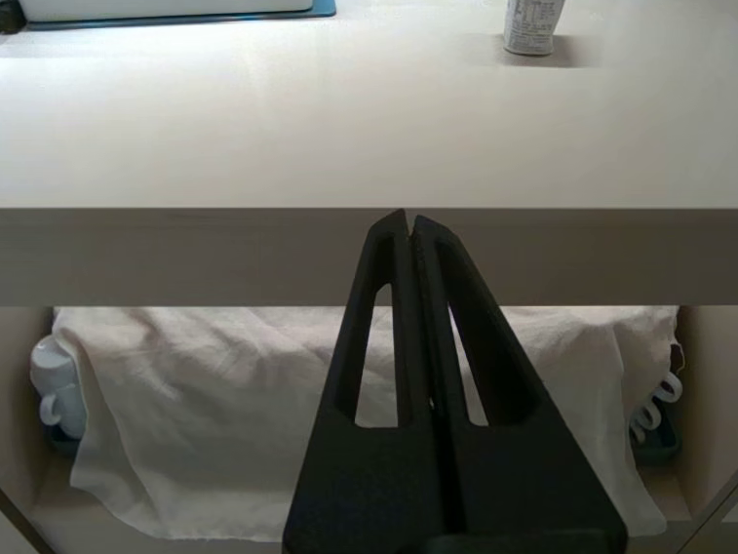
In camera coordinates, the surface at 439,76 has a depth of 0.53 meters.
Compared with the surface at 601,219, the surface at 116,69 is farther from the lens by 0.12 meters.
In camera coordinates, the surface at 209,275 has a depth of 0.45 meters.
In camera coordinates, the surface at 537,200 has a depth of 0.41 meters.
